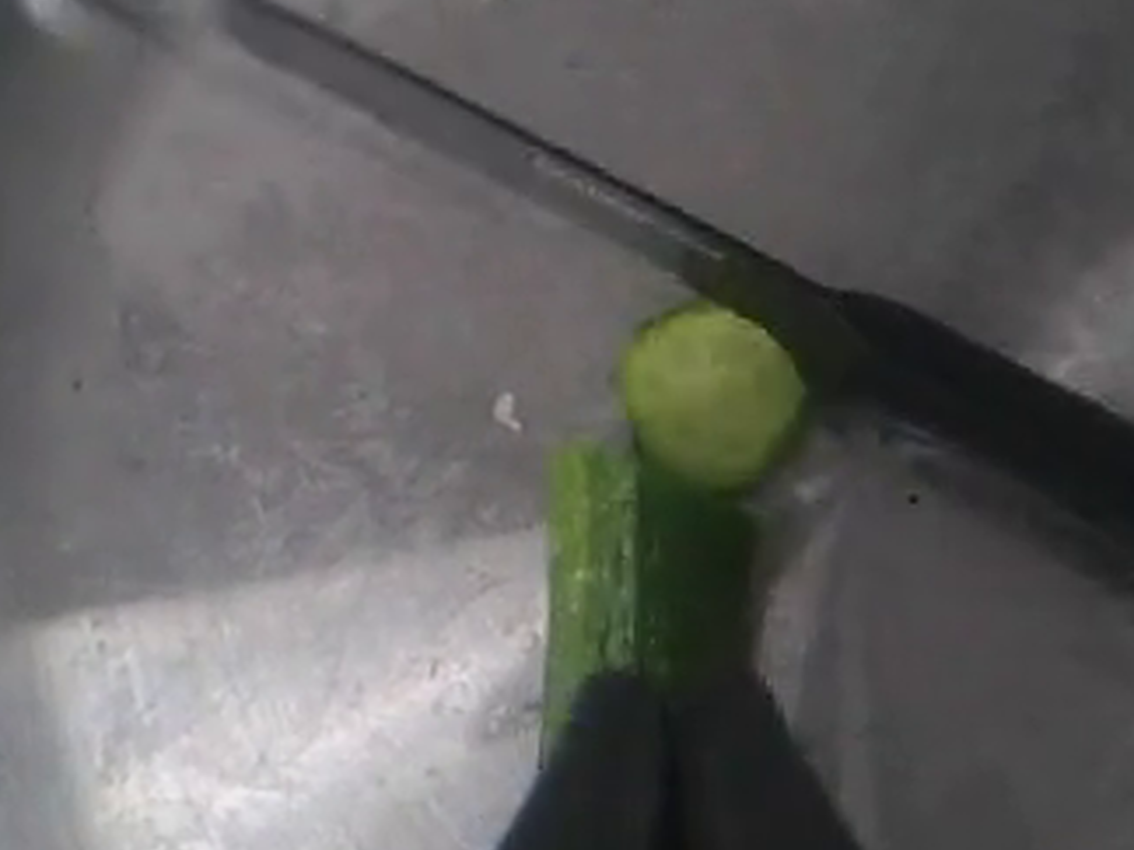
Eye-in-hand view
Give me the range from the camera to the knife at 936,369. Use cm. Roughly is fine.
22 cm
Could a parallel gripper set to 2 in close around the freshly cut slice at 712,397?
yes
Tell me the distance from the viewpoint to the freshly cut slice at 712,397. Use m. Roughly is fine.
0.20 m
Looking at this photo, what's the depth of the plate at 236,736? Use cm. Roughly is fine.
21 cm
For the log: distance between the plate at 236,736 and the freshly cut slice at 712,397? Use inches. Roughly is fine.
3 in
